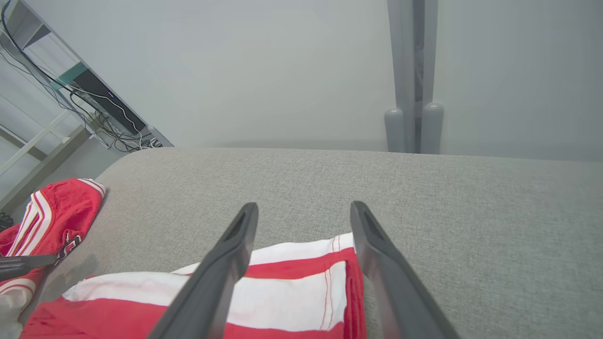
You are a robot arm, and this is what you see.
How long would a straight line from the striped hem located at (301, 268) to the post located at (409, 93) be, in metres? 0.420 m.
Length of the straight line joining the spot at (67, 165) and the spot at (467, 149), in metres? 2.335 m.
depth check: the striped hem located at (301, 268) vs the post located at (409, 93), which is farther The post.
How far back from the lens is the spot at (150, 230), in metres? 0.312 m.
Is the spot at (85, 123) further back in the scene than the spot at (84, 256)? Answer yes or no. Yes.
Between the spot at (313, 17) and the spot at (84, 256), what's the distance, in metres? 0.527 m.
Tell me which of the spot at (277, 19) and the spot at (67, 165) sits nearer to the lens. The spot at (277, 19).
Of the spot at (467, 149) and the spot at (313, 17), which lies nearer to the camera? The spot at (313, 17).
